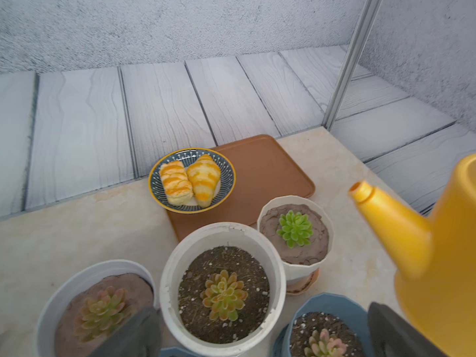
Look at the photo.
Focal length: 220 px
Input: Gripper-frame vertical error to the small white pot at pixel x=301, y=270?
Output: down by 181 mm
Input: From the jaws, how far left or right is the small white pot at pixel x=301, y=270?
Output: right by 68 mm
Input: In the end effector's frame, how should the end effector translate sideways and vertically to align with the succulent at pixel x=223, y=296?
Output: left by 47 mm / down by 177 mm
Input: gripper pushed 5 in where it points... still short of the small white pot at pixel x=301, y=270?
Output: yes
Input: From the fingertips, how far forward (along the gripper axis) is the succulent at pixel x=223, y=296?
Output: 145 mm
